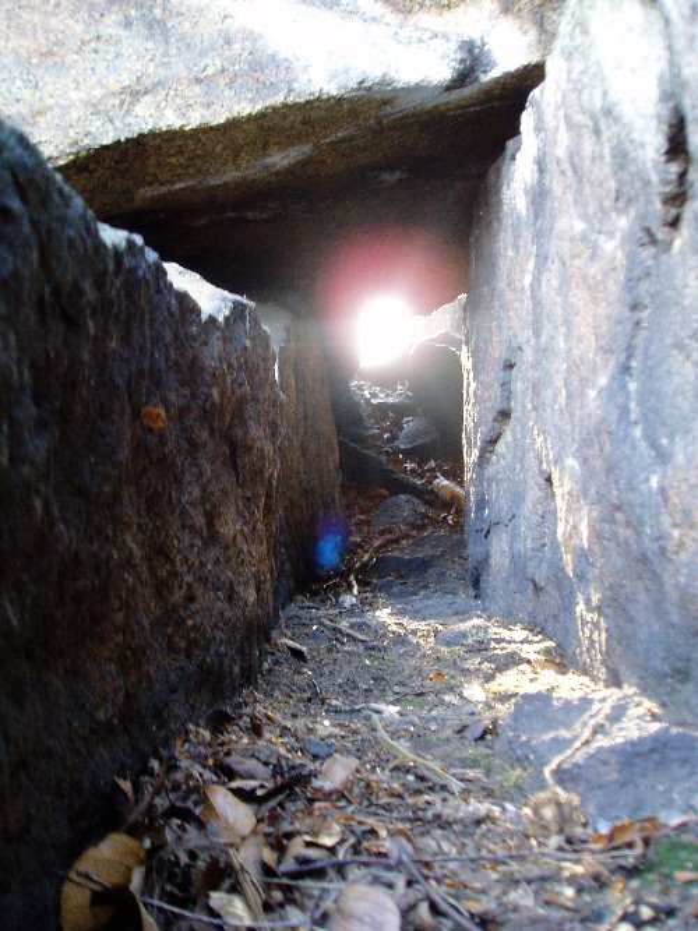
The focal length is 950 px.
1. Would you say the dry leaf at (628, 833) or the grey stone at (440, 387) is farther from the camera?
grey stone
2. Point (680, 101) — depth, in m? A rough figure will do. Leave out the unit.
1.01
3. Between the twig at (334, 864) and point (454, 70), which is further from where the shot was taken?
point (454, 70)
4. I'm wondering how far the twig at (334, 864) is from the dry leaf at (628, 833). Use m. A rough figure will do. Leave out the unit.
0.28
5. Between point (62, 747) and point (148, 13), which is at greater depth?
point (148, 13)
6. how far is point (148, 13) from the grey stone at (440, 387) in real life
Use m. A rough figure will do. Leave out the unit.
2.07
